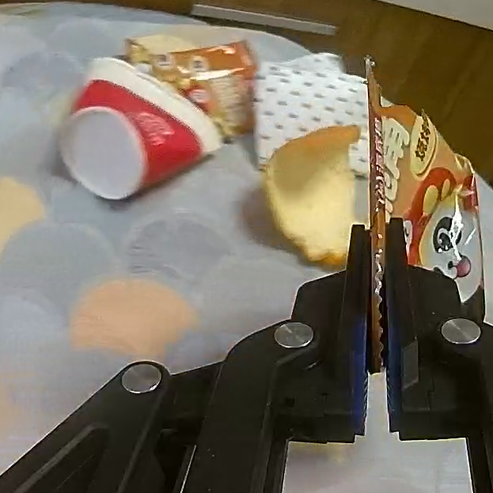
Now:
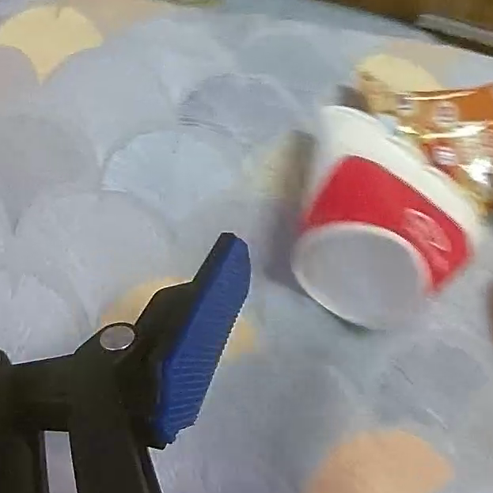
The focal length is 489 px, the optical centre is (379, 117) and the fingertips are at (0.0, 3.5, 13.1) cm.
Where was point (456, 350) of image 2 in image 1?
[201, 227]
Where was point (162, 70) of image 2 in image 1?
out of view
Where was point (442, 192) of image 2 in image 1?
[178, 108]
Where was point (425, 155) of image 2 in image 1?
[177, 92]
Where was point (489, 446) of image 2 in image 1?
[233, 302]
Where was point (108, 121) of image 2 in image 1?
out of view
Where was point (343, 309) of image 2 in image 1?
[101, 187]
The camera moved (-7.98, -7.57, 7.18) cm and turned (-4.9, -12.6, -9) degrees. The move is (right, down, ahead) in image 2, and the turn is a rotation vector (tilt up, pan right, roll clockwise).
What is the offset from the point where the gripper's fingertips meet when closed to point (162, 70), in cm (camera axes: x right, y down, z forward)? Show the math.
In image 1: out of view, so can't triangulate
Depth: about 21.3 cm
Right of the camera: about -10.2 cm
Down from the camera: about -2.3 cm
Offset = (right, down, depth) - fingertips = (-10.2, -2.3, 21.3) - (0.0, 3.5, 13.1) = (-10.2, -5.8, 8.2) cm
Is that point where the fingertips would close? no
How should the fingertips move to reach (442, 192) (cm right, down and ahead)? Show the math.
In image 1: (178, 108)
Lens distortion: significant, but it mostly cancels in the depth
Without the rotation = (178, 108) rotated by (4.9, 12.6, 9) degrees = (300, 46)
Disparity in y = 46 - 192 = -146 px
Pixels from centre = 46 - 117 = -71 px
Depth = (focal length * move down - pixels from centre * move ahead) / disparity = (489 * (-7.57) - (-71) * 7.18) / (-146) = (-3701.73 - (-509.78)) / (-146) = -3191.95 / (-146) = 21.9 cm
Right of the camera = (x - centre x) * depth / focal length = (442 - 379) * 21.9 / 489 = 2.8 cm
Down from the camera = (y - centre y) * depth / focal length = (192 - 117) * 21.9 / 489 = 3.4 cm
Offset = (right, down, depth) - fingertips = (2.8, 3.4, 21.9) - (0.0, 3.5, 13.1) = (2.8, -0.1, 8.8) cm
Is that point where the fingertips would close? no
